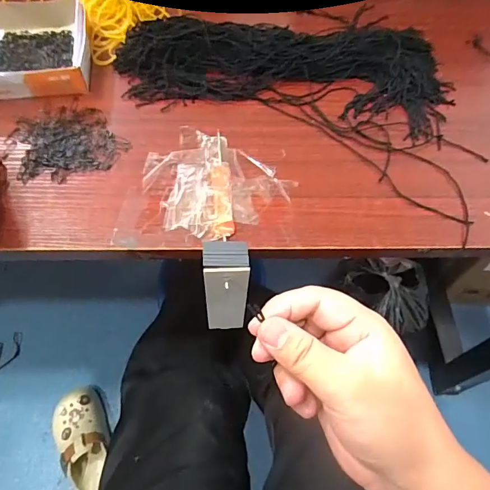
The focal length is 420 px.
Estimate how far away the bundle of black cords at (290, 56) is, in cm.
38.4
